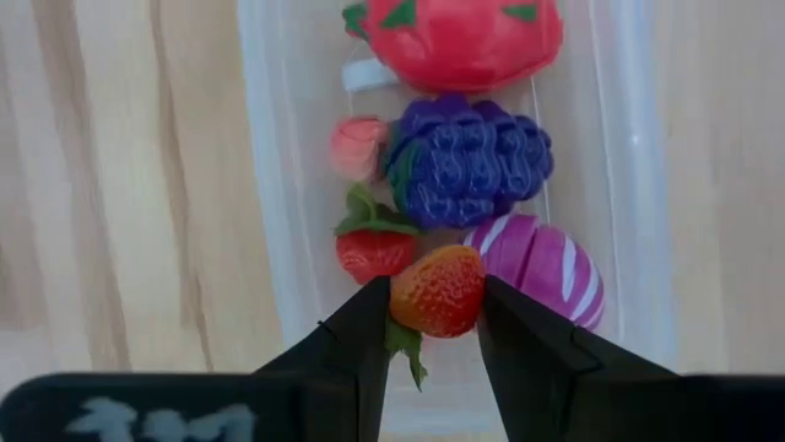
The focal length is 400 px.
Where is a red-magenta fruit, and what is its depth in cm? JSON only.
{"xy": [453, 37], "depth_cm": 12.7}
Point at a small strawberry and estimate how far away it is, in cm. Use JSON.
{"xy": [374, 251], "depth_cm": 14.9}
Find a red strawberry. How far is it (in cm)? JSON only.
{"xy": [438, 291], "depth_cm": 9.1}
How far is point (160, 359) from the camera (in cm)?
20.4
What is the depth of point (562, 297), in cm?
12.5
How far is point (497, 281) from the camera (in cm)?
9.8
